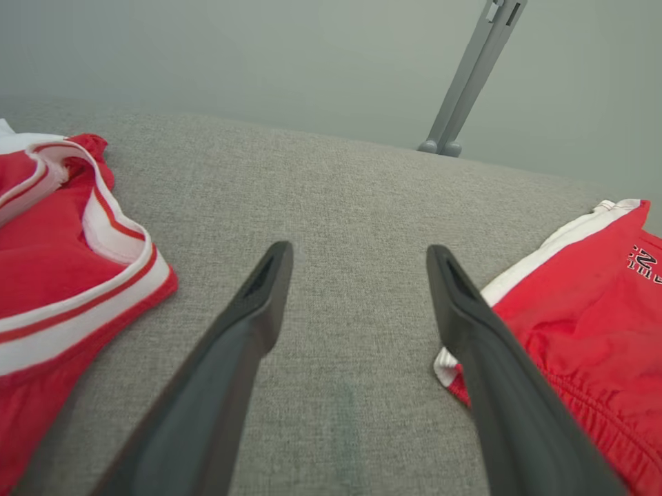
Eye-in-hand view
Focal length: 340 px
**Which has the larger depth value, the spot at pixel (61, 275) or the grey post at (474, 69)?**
the grey post at (474, 69)

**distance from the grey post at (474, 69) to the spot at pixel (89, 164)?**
555 millimetres

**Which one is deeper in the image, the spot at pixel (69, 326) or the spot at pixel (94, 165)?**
the spot at pixel (94, 165)

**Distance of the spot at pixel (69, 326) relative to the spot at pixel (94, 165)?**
98 millimetres

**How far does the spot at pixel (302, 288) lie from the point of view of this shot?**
175 millimetres

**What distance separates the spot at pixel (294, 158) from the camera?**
257 millimetres

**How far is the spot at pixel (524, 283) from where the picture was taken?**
203 millimetres

